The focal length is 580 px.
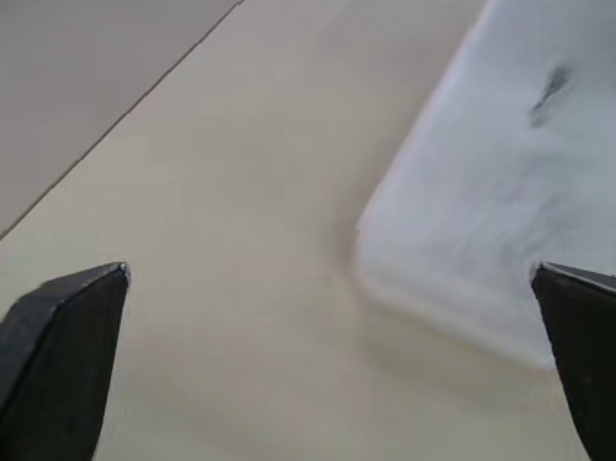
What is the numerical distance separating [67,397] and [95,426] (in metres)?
0.01

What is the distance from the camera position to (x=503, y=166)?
0.789 ft

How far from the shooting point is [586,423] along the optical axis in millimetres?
86

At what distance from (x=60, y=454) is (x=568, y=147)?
0.770 feet

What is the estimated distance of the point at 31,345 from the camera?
0.07 m

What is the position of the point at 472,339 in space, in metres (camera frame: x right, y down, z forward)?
(0.058, 0.039, 0.204)

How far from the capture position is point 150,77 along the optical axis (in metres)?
0.30

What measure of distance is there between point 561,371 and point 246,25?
28.6 centimetres

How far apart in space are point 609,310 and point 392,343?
128 millimetres

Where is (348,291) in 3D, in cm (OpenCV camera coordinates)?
(1.5, 2.3, 21.7)

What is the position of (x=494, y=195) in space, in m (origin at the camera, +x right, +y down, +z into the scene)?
(0.074, -0.014, 0.232)

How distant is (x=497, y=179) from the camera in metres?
0.24

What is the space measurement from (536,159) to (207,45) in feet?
0.60

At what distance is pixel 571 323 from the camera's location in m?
0.09

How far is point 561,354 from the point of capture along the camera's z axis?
93mm

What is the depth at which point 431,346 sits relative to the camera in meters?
0.20

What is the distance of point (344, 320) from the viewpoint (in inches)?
8.33
